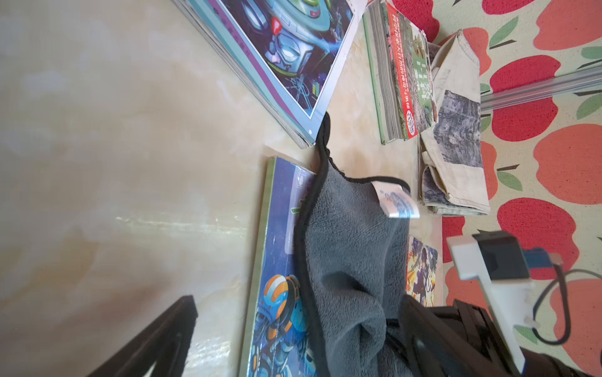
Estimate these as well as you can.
Question: You're looking through the wrist camera. How would you move to aim straight at the book at (283, 42)? Answer in inches. A rough figure will do. Write numbers in words.
Answer: Left by zero inches and up by four inches.

Question: Is the cloth at (350, 253) leftward or rightward of the gripper?
Answer: Right.

Question: How far must you still advance to be level with the book at (283, 42)? Answer in inches. A rough figure will do. Write numbers in words.
Answer: Five inches.

